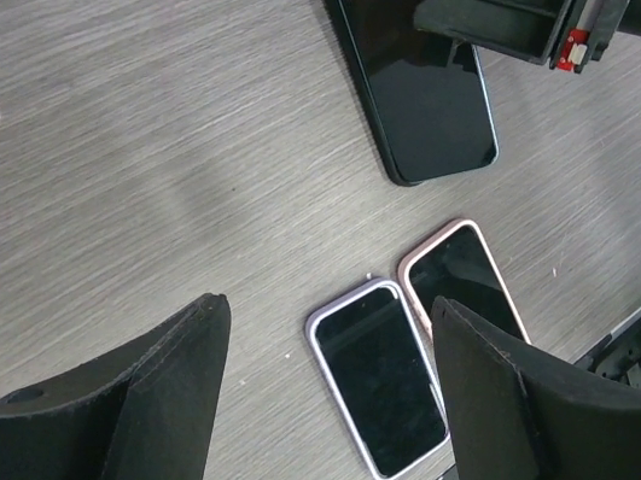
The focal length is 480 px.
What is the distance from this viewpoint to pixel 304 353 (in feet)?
1.090

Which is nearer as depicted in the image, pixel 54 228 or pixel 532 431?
pixel 532 431

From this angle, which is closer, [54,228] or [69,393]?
[69,393]

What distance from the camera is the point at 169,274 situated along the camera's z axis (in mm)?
293

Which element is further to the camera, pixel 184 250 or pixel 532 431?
pixel 184 250

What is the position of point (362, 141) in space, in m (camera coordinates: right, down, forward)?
(0.030, -0.068, 0.330)

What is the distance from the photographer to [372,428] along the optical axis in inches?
13.63

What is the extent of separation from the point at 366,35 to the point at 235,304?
0.639 feet

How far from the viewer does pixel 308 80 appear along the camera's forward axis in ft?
1.020

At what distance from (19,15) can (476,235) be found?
319 mm

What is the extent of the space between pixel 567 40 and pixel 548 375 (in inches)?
8.35

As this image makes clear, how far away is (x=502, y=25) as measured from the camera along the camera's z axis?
0.255 m

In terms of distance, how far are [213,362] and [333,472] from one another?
0.875 ft

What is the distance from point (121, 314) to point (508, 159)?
1.008 ft

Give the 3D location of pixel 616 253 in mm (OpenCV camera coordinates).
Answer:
(284, 13, 440)

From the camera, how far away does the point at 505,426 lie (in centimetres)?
8.4

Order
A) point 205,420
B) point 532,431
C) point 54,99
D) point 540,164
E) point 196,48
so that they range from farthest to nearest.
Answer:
point 540,164
point 196,48
point 54,99
point 205,420
point 532,431

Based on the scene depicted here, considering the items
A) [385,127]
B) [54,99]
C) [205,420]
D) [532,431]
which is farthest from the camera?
[385,127]

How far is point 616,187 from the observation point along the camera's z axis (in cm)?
42.9

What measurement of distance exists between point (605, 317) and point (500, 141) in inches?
8.49

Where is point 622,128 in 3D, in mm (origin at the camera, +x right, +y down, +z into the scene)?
(279, -103, 424)

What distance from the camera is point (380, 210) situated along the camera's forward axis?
0.341 metres

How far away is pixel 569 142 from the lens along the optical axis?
40.2cm
